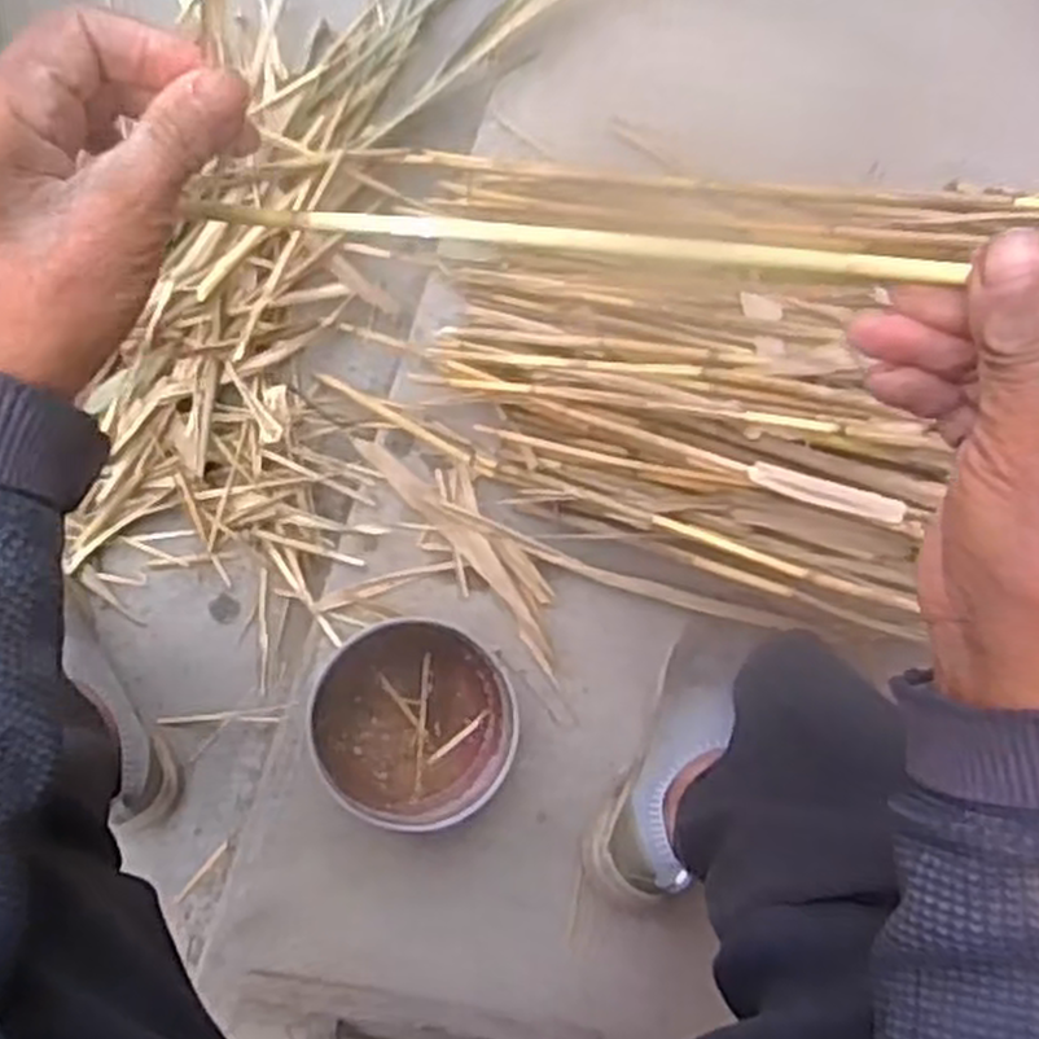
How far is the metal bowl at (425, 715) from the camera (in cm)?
82.1
